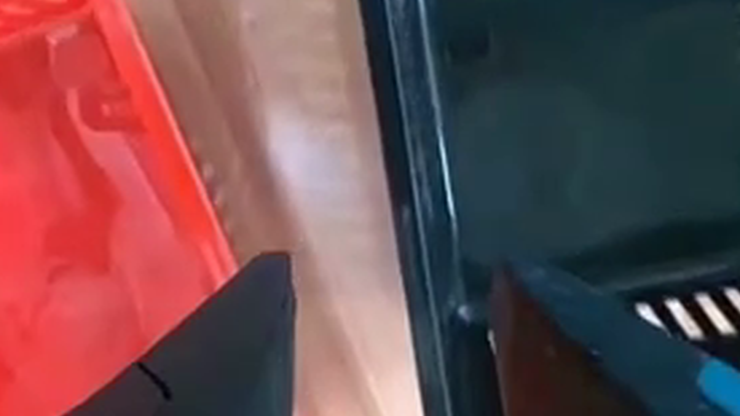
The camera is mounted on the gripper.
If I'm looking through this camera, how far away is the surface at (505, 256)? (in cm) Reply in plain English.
The camera sees the surface at (505, 256) at a depth of 21.0cm.

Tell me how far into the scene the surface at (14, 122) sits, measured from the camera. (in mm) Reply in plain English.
The surface at (14, 122) lies at roughly 187mm from the camera.

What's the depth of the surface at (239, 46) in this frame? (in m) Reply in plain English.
In this image, the depth of the surface at (239, 46) is roughly 0.189m.

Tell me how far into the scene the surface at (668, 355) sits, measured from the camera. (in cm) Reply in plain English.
Relative to the camera, the surface at (668, 355) sits at a depth of 7.9cm.

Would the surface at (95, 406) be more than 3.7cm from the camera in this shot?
yes

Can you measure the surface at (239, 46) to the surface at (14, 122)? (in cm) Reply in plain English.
The real-world distance between the surface at (239, 46) and the surface at (14, 122) is approximately 5.3cm.

